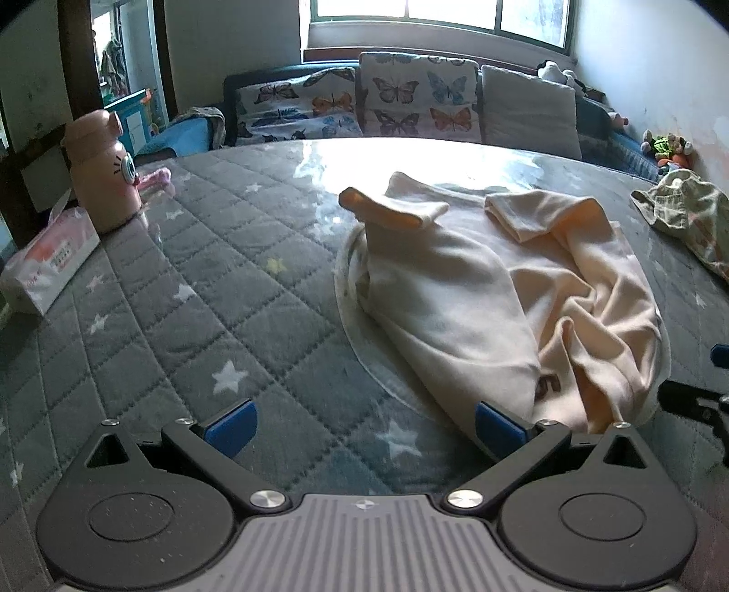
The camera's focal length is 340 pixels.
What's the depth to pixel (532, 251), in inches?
About 11.2 inches.

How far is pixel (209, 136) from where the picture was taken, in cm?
Roughly 128.6 centimetres.

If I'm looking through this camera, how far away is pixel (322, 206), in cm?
Estimated at 33.2 centimetres.

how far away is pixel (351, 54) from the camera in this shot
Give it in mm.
1546 millimetres from the camera.

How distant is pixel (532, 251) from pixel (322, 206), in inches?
Best guess: 8.4 inches.

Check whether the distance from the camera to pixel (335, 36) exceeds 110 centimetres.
Yes.

